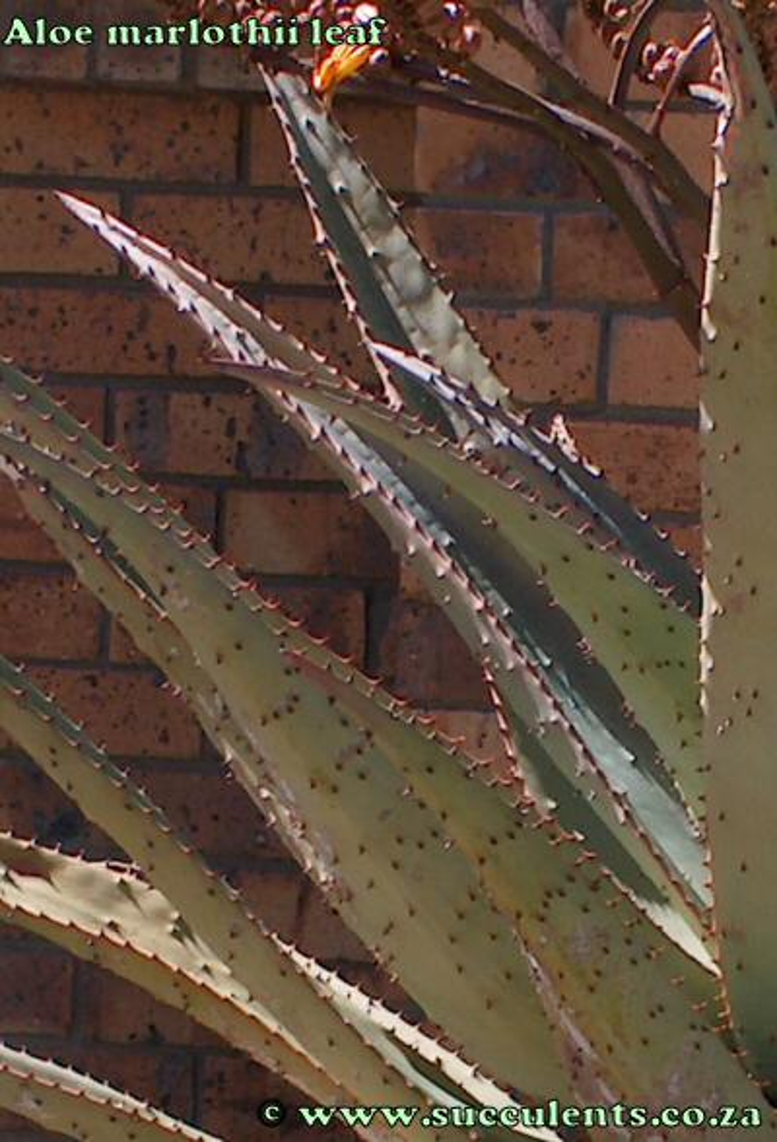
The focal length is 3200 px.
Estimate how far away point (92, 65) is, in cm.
297.9
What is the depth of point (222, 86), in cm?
297.2
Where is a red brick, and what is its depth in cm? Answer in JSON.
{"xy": [212, 436], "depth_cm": 300.8}
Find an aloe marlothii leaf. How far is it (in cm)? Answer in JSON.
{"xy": [335, 449], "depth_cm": 240.6}
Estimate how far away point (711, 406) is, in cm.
198.8
